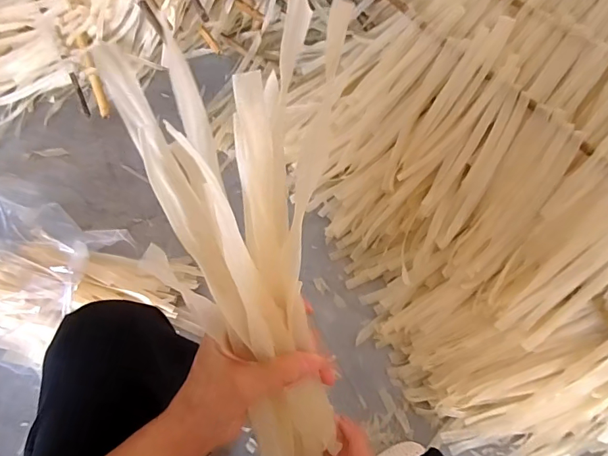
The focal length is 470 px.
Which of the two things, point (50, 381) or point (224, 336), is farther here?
point (50, 381)

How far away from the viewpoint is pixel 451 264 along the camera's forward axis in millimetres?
861

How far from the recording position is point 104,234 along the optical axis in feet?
2.481

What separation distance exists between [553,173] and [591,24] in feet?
0.857

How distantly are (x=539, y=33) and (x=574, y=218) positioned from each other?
1.079ft

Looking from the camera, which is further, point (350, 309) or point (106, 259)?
point (350, 309)

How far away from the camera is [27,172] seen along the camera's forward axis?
0.982 meters

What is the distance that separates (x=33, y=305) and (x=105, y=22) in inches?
23.13

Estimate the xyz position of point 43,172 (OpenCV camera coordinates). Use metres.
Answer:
(-0.585, -0.124, 0.989)

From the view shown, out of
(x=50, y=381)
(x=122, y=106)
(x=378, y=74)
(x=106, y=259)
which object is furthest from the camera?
(x=378, y=74)

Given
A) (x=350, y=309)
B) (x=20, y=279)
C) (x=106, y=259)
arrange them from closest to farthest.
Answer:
(x=20, y=279) < (x=106, y=259) < (x=350, y=309)

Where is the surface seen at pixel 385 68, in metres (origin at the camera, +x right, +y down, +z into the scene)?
(0.152, -0.308, 0.972)

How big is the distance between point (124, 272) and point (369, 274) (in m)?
0.455

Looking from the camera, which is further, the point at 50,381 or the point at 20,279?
the point at 20,279

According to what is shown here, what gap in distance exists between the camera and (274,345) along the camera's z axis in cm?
30.2

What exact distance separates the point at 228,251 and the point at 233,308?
3.9 cm

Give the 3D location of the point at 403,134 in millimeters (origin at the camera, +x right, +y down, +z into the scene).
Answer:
(182, -172, 930)

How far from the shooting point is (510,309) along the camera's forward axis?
0.820 meters

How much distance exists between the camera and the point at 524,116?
34.04 inches

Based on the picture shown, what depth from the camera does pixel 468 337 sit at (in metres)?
0.826

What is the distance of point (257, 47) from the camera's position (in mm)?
1144

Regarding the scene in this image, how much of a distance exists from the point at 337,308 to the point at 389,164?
29.2cm

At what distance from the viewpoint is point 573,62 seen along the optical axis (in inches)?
34.29
